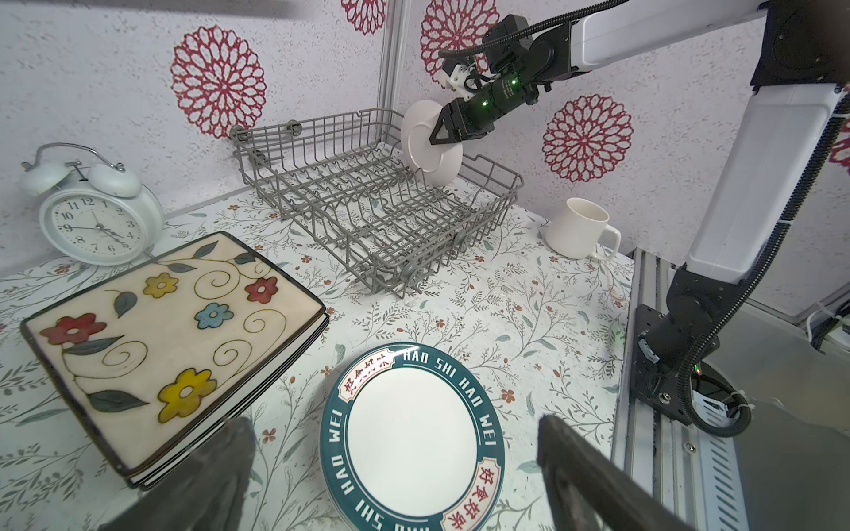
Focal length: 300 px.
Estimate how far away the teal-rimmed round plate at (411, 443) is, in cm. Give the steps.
True span ~ 18.4 cm
Opposite edges: (320, 436), (502, 436)
Span in the image = 502 - 320 = 182 px
Distance = focal length * true span / span in the image = 300 * 18.4 / 182 = 30.3 cm
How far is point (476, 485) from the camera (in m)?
0.278
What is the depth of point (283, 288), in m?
0.374
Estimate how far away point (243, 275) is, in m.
0.385
